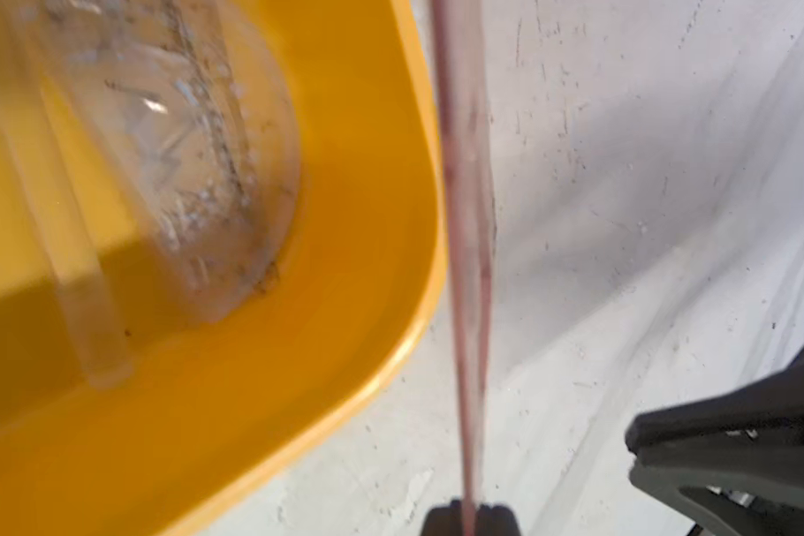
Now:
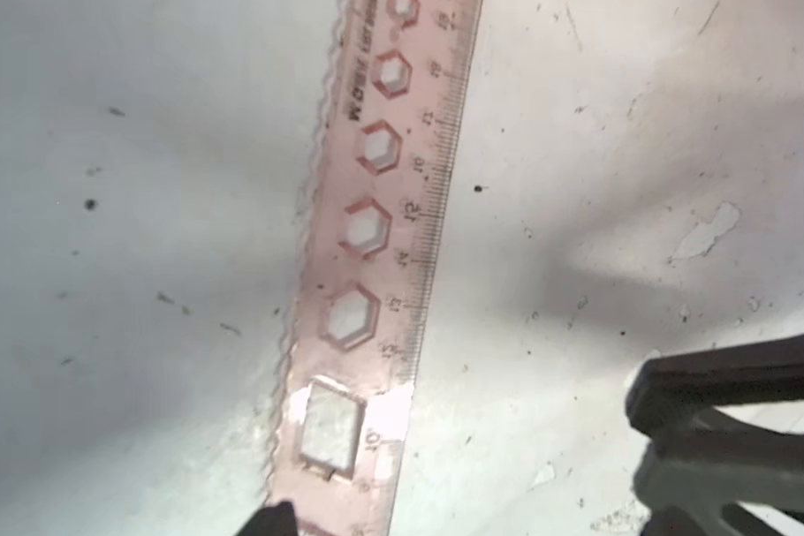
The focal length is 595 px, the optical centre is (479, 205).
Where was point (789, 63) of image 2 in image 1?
[431, 336]
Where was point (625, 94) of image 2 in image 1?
[265, 511]
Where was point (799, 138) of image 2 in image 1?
[470, 368]
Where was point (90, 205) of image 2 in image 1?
out of view
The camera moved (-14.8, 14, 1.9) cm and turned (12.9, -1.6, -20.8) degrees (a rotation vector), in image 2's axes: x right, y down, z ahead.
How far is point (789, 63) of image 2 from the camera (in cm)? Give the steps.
In image 1: (431, 336)
Lens distortion: small, but non-square pixels can throw off triangulation
Depth ≈ 20.8 cm
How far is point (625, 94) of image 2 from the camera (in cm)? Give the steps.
In image 1: (265, 511)
Lens distortion: small, but non-square pixels can throw off triangulation
Depth ≈ 16.6 cm
